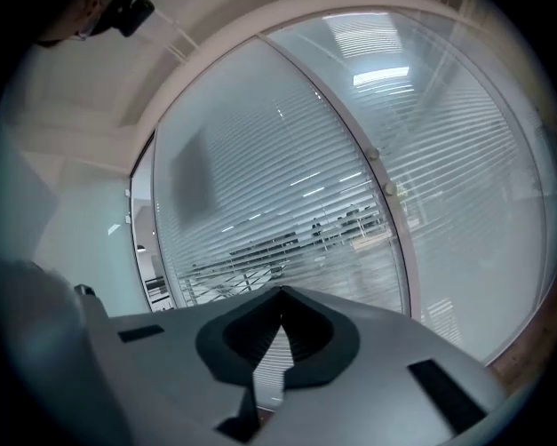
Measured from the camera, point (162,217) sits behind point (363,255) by 37.4 centimeters.
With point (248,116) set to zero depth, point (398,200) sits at -17.7 centimeters.
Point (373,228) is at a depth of 30.6 centimeters.
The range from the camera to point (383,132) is 28.0 centimeters.
